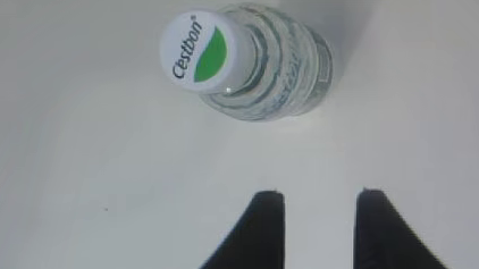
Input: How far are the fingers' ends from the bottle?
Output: approx. 11.5 centimetres
